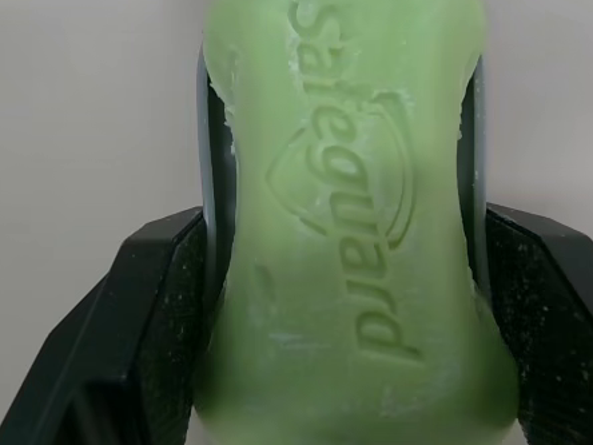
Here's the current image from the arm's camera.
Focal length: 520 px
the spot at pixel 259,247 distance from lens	0.075 metres.
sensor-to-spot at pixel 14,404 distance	0.059 metres.
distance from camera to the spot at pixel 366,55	0.075 metres.
